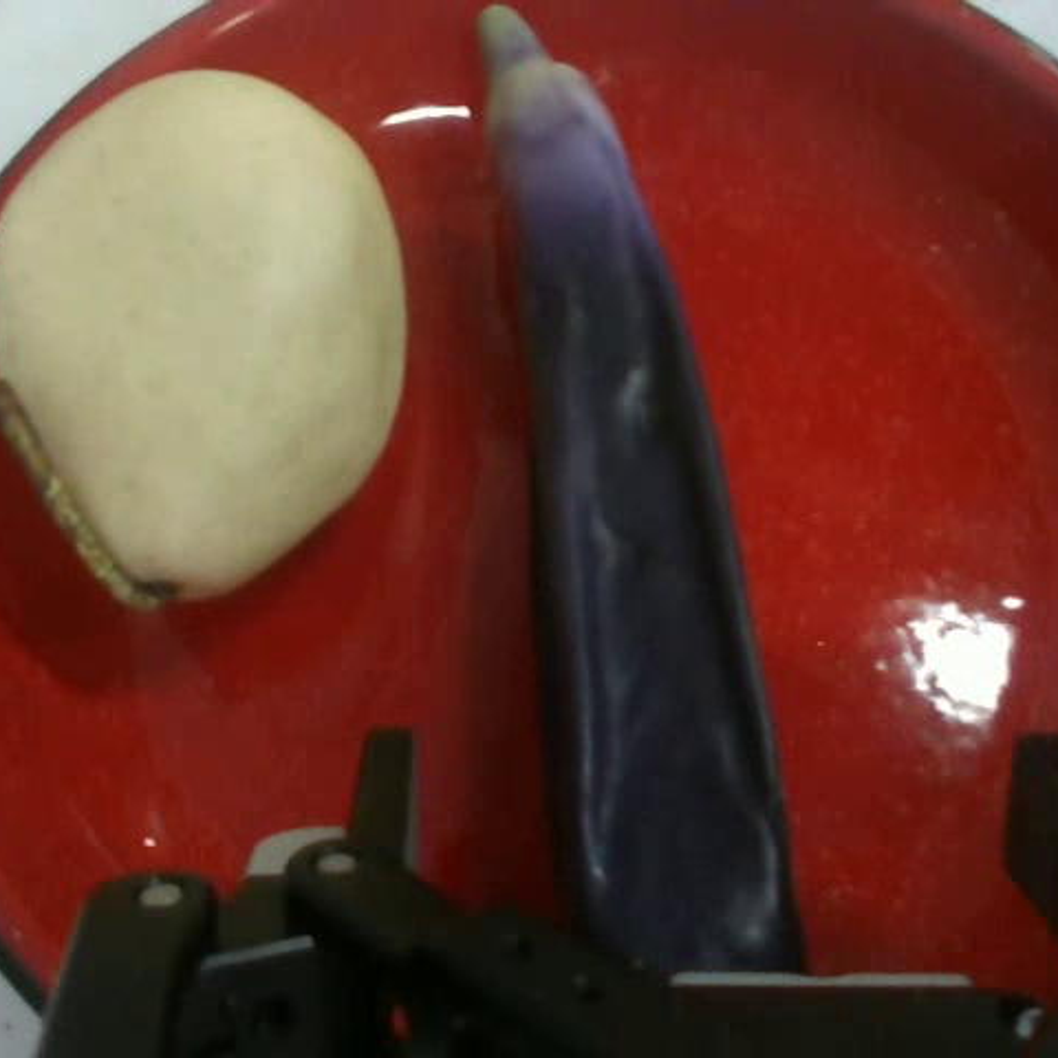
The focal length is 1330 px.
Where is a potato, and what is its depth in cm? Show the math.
Location: (186, 333)
Edge pixels: (78, 124), (324, 521)
Size in the image = sqrt((324 - 78)^2 + (521 - 124)^2) = 467 px
Actual size: about 7.7 cm
Distance = focal length * actual size / size in the image = 1330 * 7.7 / 467 = 21.9 cm
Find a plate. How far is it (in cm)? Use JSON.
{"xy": [924, 287], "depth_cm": 26.7}
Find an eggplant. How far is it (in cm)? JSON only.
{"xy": [649, 571], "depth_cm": 21.2}
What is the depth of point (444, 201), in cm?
28.2
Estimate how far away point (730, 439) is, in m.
0.259
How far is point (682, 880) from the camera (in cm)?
19.2
